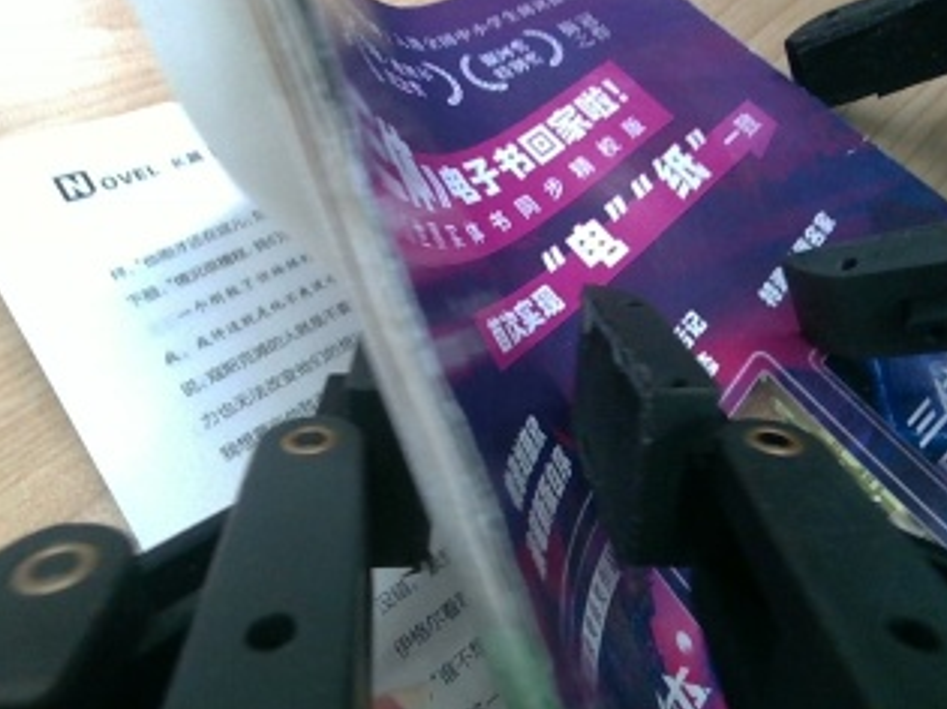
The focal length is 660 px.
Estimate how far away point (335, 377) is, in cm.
9.3
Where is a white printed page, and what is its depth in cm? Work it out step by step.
Position in the image: (184, 316)
Edge pixels: (38, 354), (274, 223)
Apparent span = sqrt((274 - 38)^2 + (354 - 223)^2) = 270 px
Physical span ≈ 5.1 cm
Distance from the camera = focal length * physical span / apparent span = 660 * 5.1 / 270 = 12.5 cm
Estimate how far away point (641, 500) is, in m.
0.078
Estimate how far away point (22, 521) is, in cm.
10.6
